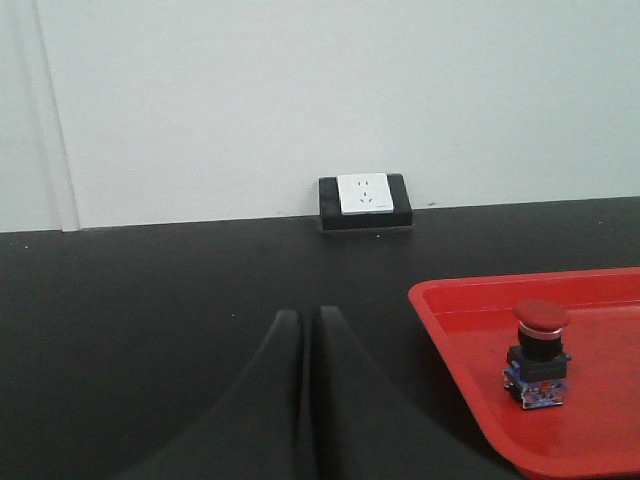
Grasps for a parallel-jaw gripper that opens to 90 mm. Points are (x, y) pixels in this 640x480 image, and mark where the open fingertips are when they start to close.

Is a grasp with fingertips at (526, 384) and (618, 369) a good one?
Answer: No

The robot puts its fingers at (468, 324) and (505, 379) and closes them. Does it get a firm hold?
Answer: No

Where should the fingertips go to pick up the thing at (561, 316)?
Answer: [[499, 353], [580, 342]]

